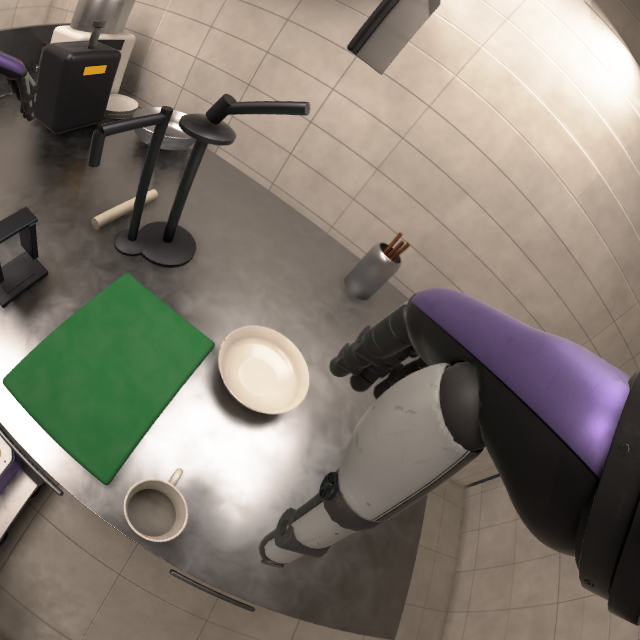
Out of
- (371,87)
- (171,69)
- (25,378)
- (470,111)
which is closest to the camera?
(25,378)

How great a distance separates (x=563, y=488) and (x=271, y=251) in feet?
3.089

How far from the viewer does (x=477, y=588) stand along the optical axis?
1323 millimetres

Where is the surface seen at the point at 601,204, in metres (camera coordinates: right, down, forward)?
(1.028, -0.422, 0.803)

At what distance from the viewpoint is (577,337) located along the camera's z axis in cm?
112.8

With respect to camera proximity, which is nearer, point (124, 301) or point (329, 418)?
point (124, 301)

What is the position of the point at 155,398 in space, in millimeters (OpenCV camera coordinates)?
(-288, 137, 501)

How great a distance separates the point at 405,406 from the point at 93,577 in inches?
56.55

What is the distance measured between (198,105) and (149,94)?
312 millimetres

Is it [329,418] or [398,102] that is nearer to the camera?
[329,418]

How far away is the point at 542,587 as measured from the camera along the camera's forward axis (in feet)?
3.259

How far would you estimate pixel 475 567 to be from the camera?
1465mm

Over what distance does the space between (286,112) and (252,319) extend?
0.465 metres

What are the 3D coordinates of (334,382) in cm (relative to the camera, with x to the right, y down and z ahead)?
(3.6, 15.3, 77.8)

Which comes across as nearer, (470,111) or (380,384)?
(380,384)

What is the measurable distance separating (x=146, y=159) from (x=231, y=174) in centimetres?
62.1

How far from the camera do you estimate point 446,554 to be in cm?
161.4

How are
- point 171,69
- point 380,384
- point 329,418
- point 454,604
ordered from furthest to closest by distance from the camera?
point 454,604 → point 171,69 → point 329,418 → point 380,384

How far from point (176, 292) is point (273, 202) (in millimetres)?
599

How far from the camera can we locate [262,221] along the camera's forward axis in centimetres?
101.2

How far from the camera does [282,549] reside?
17.6 centimetres

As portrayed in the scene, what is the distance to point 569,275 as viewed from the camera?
3.294 feet

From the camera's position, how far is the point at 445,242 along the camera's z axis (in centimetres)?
113.1
